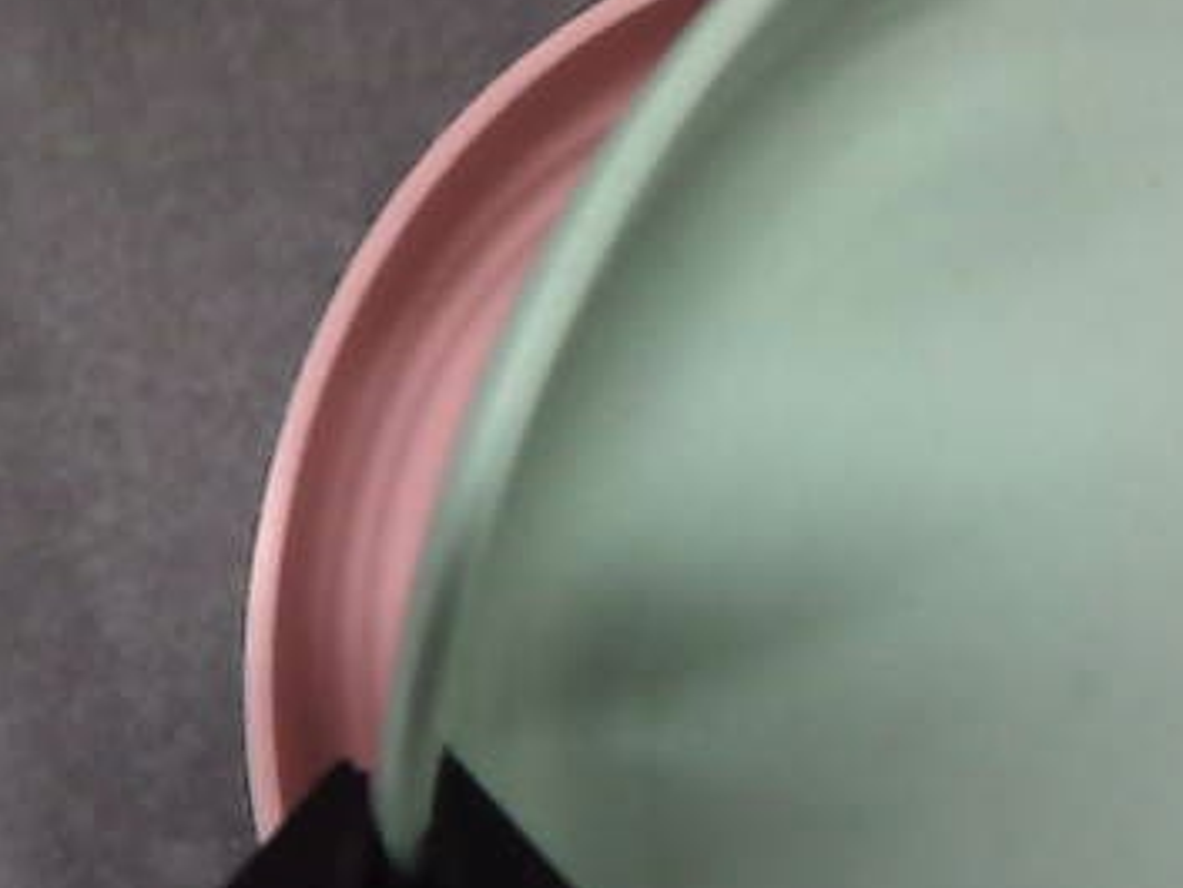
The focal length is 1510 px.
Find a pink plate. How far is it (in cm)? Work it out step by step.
Position in the image: (433, 279)
Edge pixels: (248, 755), (600, 2)
Span in the image = √((600 - 248)² + (755 - 2)²) = 831 px
Real span ≈ 11.3 cm
Distance = focal length × real span / span in the image = 1510 × 11.3 / 831 = 20.5 cm
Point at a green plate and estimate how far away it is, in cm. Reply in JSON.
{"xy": [923, 604], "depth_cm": 15.8}
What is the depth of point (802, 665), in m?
0.153
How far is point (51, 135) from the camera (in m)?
0.214
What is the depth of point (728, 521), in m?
0.145
